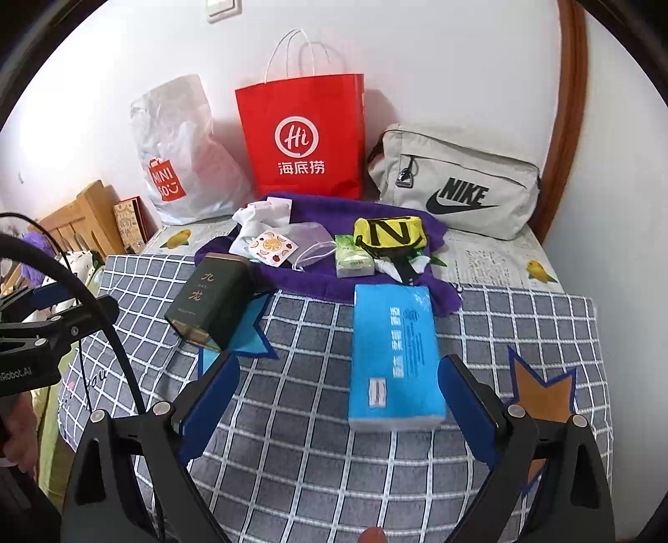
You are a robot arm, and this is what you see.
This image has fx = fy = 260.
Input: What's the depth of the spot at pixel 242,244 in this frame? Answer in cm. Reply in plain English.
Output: Seen from the camera, the spot at pixel 242,244 lies at a depth of 39.6 centimetres.
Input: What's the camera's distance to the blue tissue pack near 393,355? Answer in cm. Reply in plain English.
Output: The camera sees the blue tissue pack near 393,355 at a depth of 23.1 centimetres.
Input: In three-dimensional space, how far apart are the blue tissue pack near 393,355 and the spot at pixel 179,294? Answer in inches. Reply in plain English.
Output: The direct distance between the blue tissue pack near 393,355 and the spot at pixel 179,294 works out to 10.8 inches.
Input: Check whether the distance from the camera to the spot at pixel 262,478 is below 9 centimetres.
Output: No.
